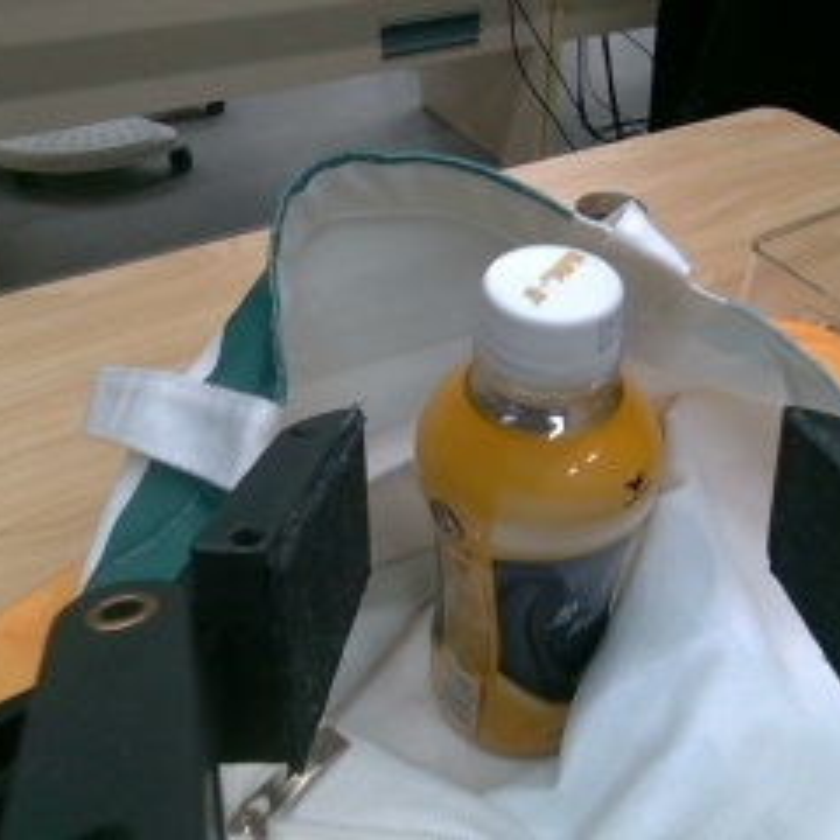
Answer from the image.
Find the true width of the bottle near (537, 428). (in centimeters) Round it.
5 cm.

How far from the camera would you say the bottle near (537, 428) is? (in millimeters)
163 mm.

